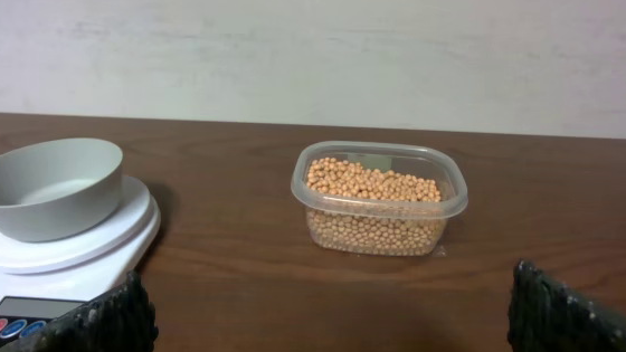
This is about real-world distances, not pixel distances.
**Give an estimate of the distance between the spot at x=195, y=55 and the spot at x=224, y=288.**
It's about 412 mm.

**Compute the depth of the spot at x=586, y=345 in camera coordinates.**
I'd estimate 62 mm.

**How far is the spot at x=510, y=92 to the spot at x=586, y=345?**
Estimated: 609 mm.

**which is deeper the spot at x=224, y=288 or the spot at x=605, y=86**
the spot at x=605, y=86

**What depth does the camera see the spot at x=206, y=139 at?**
The spot at x=206, y=139 sits about 576 mm away.

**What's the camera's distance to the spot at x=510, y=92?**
About 581 mm from the camera.

